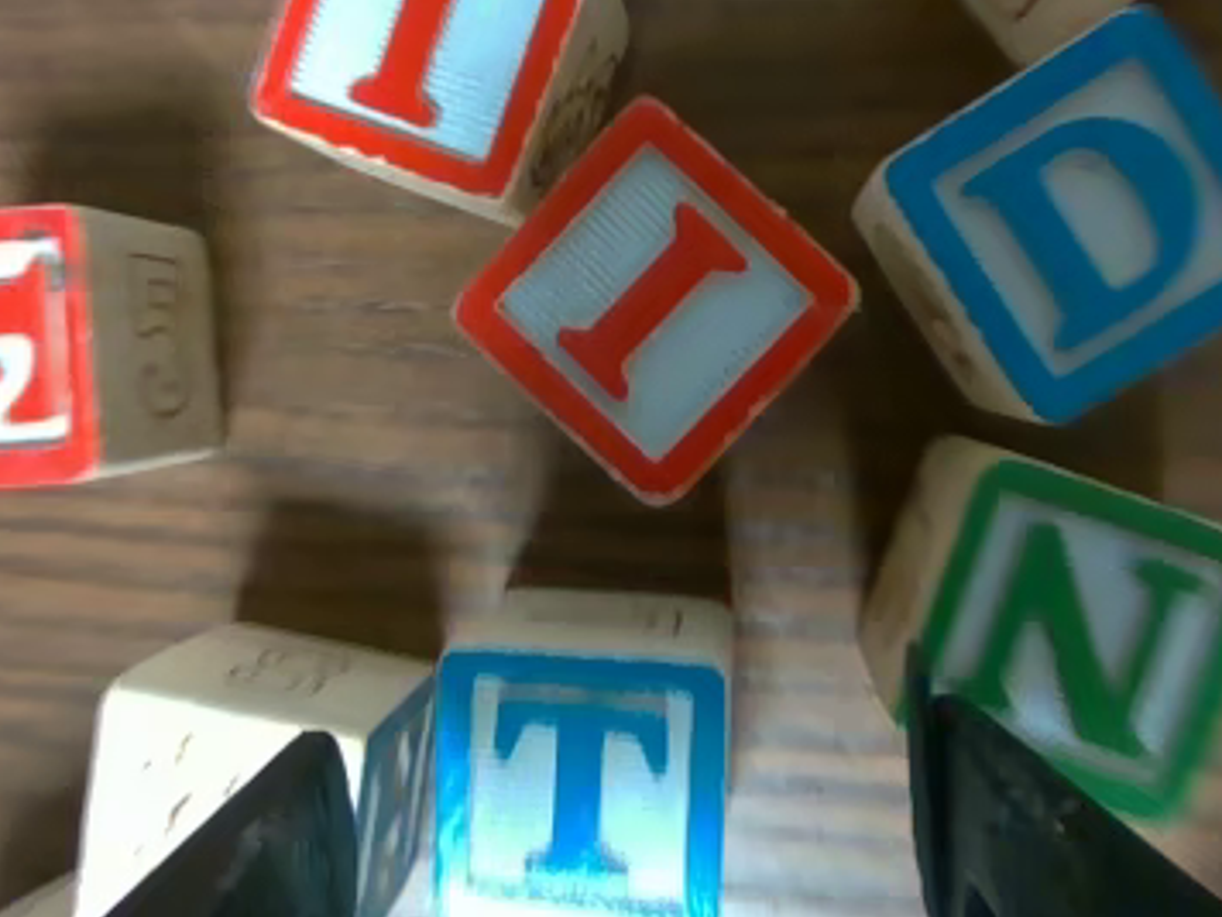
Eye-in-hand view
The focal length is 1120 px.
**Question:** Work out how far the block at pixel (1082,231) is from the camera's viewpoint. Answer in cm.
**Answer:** Estimated at 10.6 cm.

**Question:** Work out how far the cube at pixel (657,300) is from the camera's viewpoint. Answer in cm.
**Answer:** Estimated at 11.1 cm.

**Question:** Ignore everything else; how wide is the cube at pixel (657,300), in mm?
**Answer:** roughly 29 mm

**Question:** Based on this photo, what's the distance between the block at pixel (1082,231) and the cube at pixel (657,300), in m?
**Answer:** Roughly 0.041 m in a straight line.

